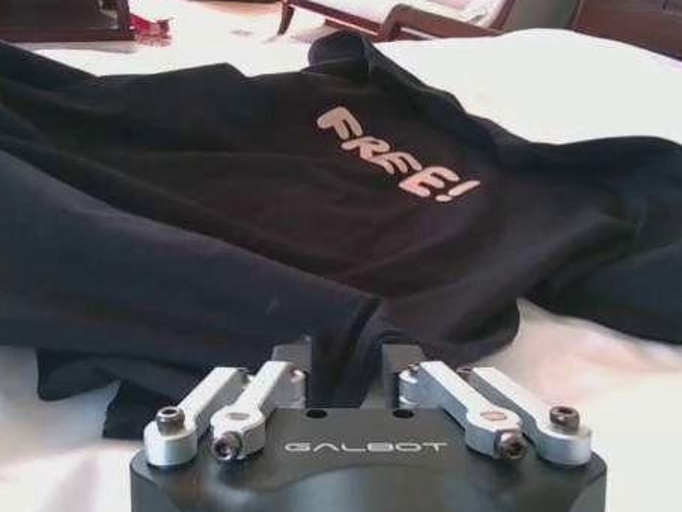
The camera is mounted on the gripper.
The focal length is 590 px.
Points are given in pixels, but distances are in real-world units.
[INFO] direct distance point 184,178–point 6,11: 324.7 centimetres
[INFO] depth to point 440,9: 330.3 centimetres
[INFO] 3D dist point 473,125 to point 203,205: 31.6 centimetres
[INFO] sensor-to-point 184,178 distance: 41.8 centimetres
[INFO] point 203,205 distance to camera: 39.5 centimetres
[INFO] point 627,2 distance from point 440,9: 100.1 centimetres
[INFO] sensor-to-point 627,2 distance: 268.3 centimetres
